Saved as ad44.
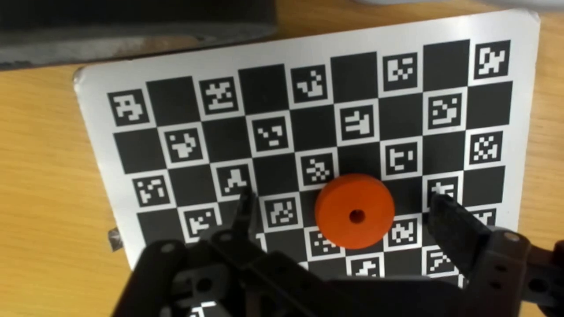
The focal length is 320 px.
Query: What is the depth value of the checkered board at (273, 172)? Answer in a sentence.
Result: Relative to the camera, the checkered board at (273, 172) sits at a depth of 15.3cm.
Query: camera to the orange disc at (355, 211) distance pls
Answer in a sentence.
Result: By my estimate, the orange disc at (355, 211) is 15.8cm from the camera.
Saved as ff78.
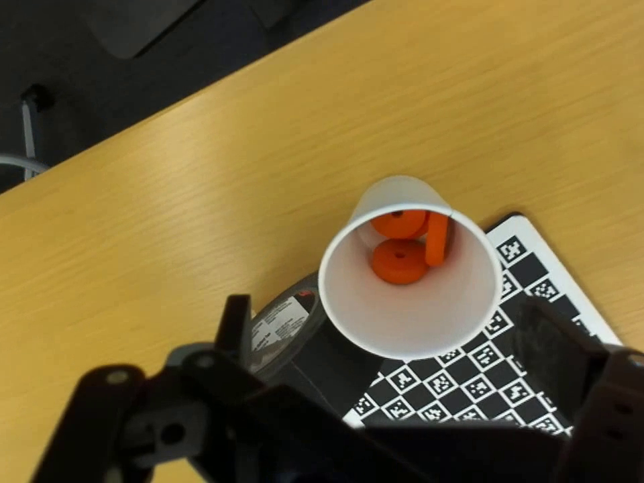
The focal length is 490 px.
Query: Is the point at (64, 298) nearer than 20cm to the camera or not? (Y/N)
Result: N
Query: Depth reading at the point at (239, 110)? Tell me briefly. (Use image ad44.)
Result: From the lens, the point at (239, 110) is about 14.4cm away.
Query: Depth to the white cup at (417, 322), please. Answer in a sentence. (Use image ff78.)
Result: The estimated depth of the white cup at (417, 322) from the camera is 28.9cm.
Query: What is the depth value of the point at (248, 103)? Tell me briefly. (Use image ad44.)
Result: The point at (248, 103) appears at a camera distance of 14.3cm.
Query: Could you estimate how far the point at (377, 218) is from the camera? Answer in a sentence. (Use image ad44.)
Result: Seen from the camera, the point at (377, 218) lies at a depth of 15.1cm.
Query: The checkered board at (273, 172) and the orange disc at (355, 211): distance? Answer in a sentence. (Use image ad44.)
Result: The orange disc at (355, 211) lies at a distance from the checkered board at (273, 172) of about 4.5cm.
